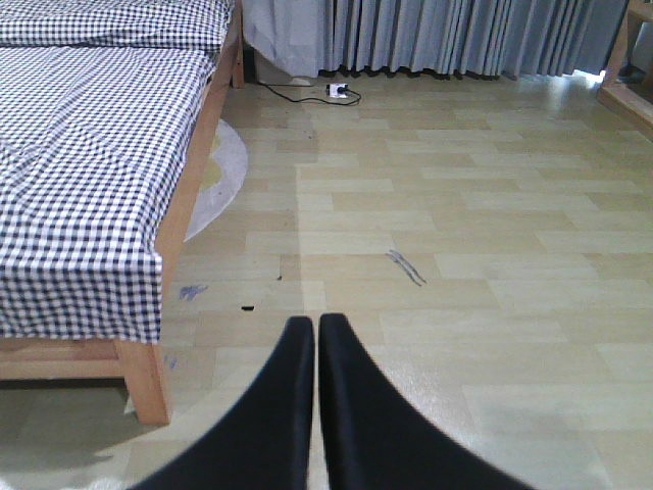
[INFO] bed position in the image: [92, 183]
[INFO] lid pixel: lid not found
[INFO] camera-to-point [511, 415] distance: 99cm
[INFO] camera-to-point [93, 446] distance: 106cm
